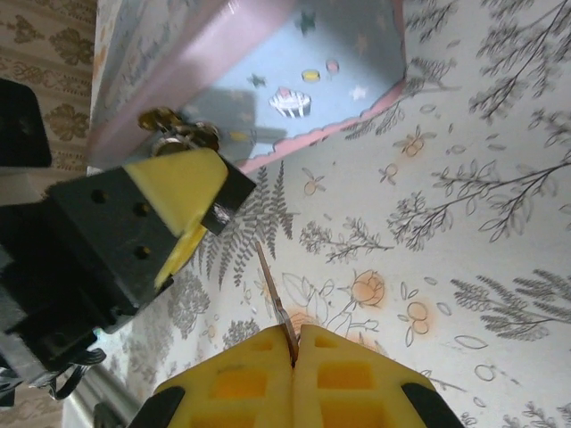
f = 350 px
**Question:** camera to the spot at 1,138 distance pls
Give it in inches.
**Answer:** The spot at 1,138 sits about 6.0 in away.

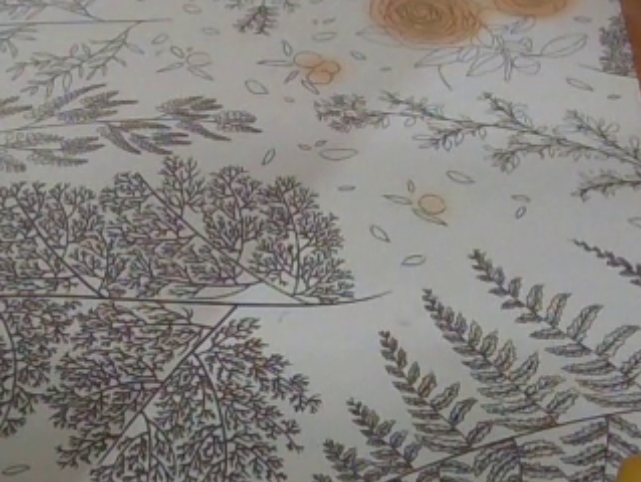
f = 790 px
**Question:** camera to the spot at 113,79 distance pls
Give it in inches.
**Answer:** The spot at 113,79 sits about 10.0 in away.

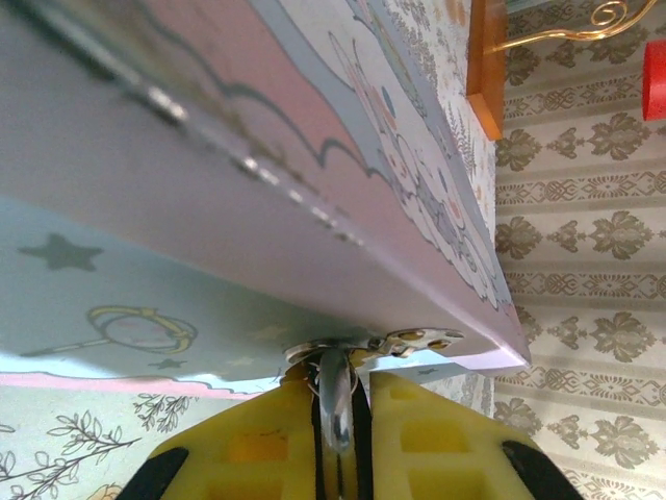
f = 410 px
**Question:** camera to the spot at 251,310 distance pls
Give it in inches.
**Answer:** The spot at 251,310 sits about 2.6 in away.

